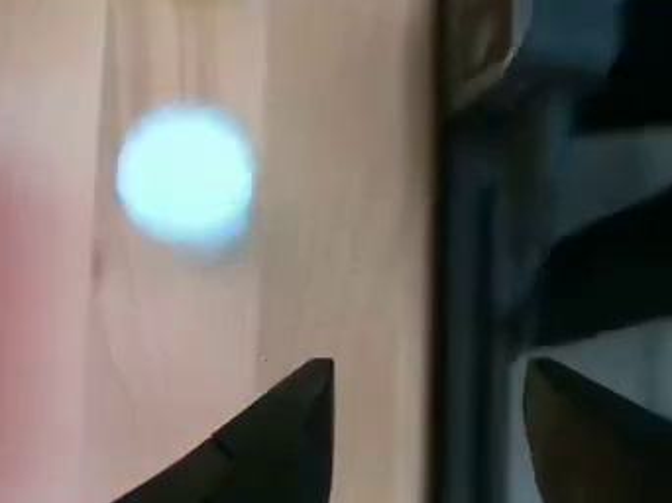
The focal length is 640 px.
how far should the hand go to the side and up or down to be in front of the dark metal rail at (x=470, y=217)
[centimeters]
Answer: 2.1 centimetres to the right, 0.8 centimetres up
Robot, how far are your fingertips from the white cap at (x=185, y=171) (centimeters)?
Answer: roughly 10.6 centimetres
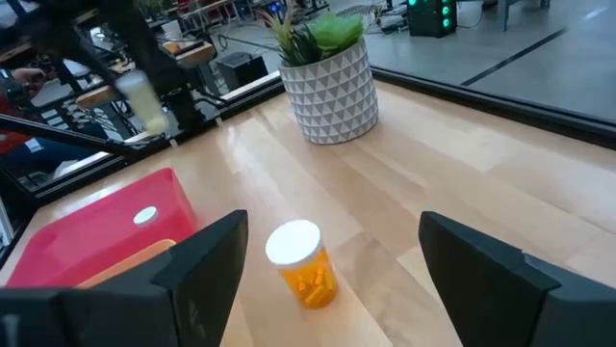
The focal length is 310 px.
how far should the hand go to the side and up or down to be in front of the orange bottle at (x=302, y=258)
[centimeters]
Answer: 1.3 centimetres to the left, 8.3 centimetres down
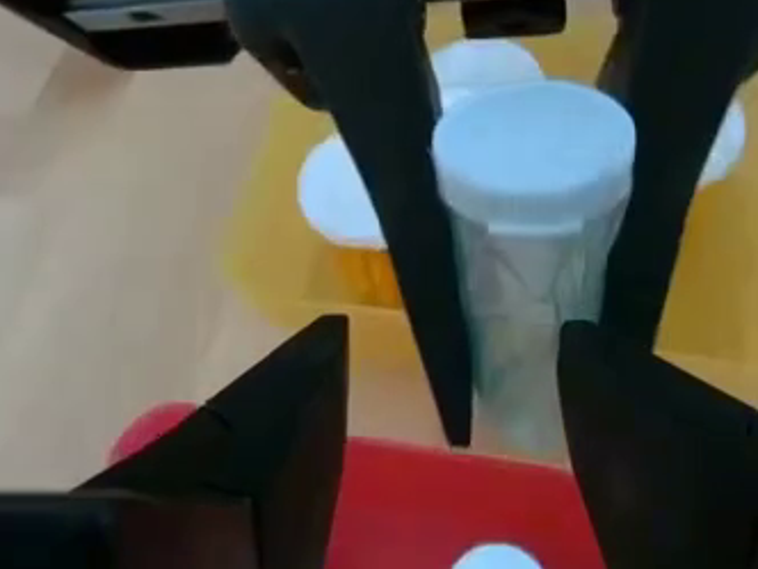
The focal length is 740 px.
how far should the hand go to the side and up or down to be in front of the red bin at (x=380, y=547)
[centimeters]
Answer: 1.2 centimetres to the left, 8.8 centimetres down
